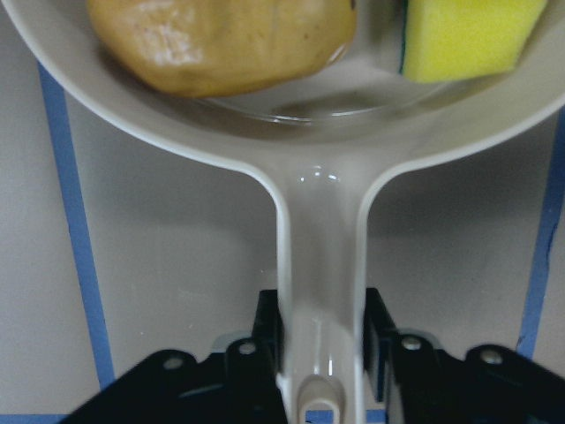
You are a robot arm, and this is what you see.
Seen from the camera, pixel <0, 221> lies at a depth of 205 millimeters.
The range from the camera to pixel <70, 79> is 127 millimeters.
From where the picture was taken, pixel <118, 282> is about 216 millimeters away.
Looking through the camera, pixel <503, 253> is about 213 millimeters away.
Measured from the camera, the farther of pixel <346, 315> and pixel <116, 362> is pixel <116, 362>.
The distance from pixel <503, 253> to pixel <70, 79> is 208 millimeters.
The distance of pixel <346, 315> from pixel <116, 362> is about 153 millimeters.
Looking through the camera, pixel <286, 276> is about 141 millimeters away.
